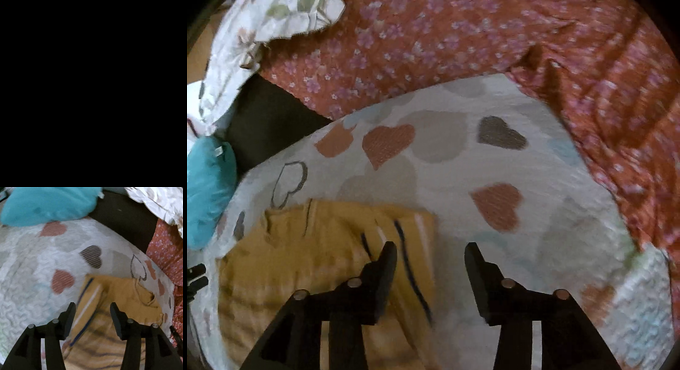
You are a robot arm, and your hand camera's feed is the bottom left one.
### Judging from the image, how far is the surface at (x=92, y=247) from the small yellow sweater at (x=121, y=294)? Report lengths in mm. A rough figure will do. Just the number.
170

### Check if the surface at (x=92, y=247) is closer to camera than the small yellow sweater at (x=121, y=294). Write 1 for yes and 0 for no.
0

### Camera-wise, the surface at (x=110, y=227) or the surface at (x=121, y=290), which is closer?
surface at (x=121, y=290)

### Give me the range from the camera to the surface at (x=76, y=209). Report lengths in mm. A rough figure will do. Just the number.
218

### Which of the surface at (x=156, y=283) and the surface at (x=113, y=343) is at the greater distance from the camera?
surface at (x=156, y=283)

